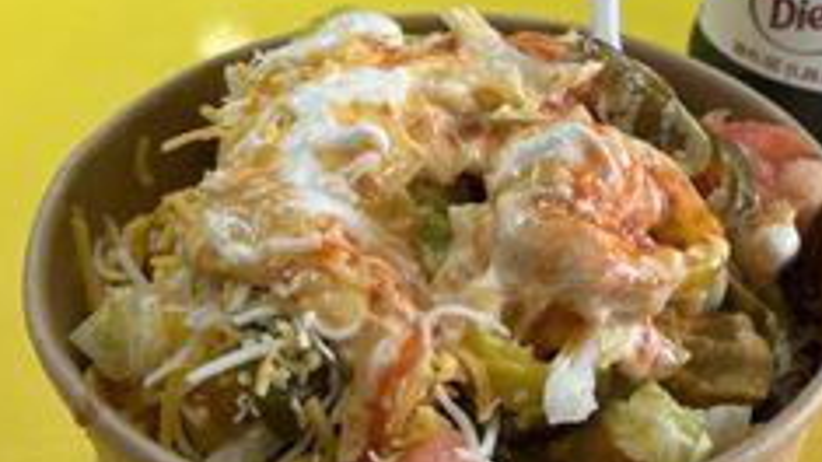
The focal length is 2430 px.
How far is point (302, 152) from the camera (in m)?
0.471
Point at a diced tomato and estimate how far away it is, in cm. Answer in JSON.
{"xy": [781, 162], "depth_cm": 50.4}
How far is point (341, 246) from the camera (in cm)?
45.6
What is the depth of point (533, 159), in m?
0.471
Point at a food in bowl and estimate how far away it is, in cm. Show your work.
Position in the image: (456, 278)
Opposite edges: (92, 299), (799, 257)
Span in the image = sqrt((799 - 92)**2 + (299 - 257)**2) = 708 px
Real span ~ 13.5 cm
Distance = focal length * real span / span in the image = 2430 * 13.5 / 708 = 46.3 cm
